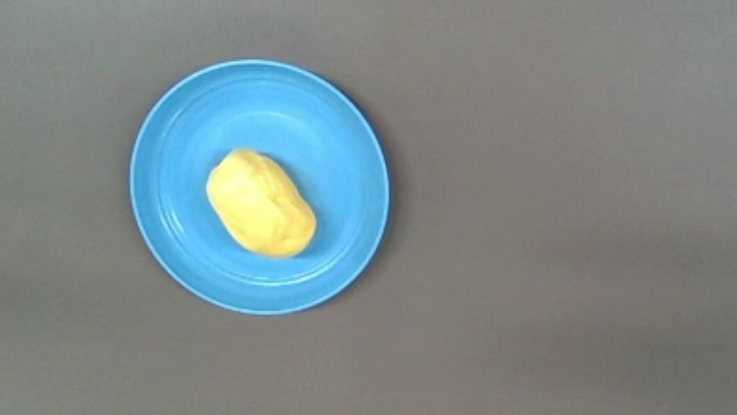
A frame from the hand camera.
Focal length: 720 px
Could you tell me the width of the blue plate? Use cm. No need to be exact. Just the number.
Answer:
20
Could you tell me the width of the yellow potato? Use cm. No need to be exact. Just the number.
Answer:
6
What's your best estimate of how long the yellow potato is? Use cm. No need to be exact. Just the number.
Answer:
9
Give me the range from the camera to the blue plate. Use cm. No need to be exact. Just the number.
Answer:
55
